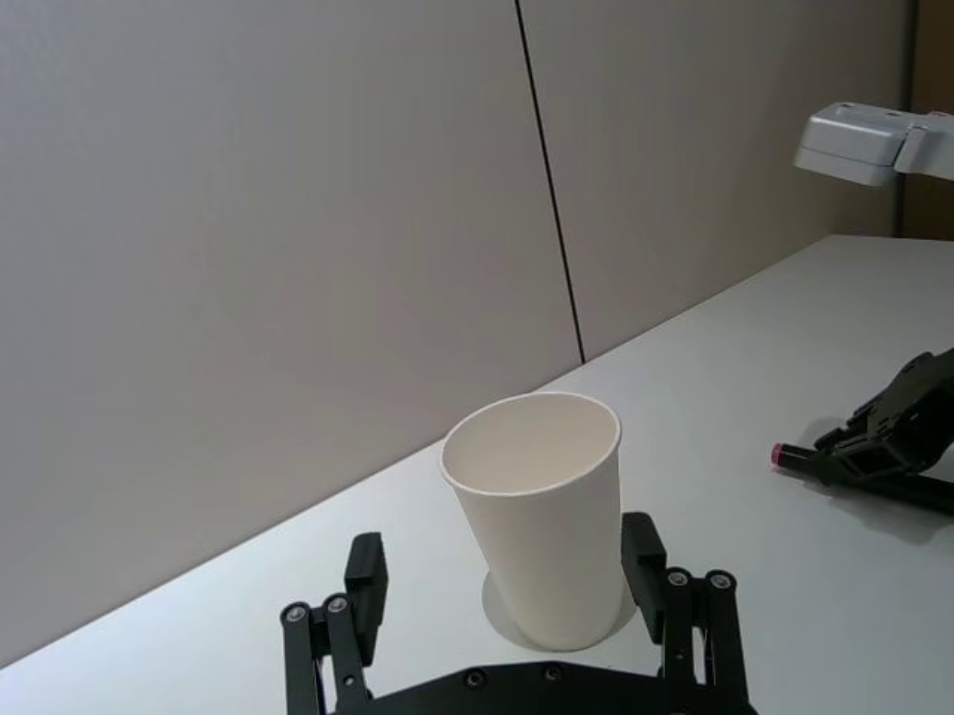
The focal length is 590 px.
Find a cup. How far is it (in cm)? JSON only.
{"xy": [537, 536], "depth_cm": 25.1}
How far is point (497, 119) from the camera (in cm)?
47.9
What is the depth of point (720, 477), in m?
0.39
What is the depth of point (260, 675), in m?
0.33
